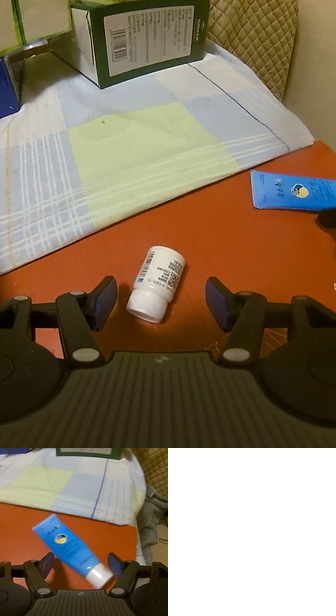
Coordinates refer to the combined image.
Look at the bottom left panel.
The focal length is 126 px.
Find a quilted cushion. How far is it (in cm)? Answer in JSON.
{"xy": [165, 450], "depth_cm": 36.5}
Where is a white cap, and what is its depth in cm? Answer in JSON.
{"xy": [99, 575], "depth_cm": 13.4}
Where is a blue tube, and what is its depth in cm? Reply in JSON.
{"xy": [67, 543], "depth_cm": 17.8}
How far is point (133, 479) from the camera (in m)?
0.292
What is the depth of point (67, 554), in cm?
16.4
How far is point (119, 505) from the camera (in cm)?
23.3
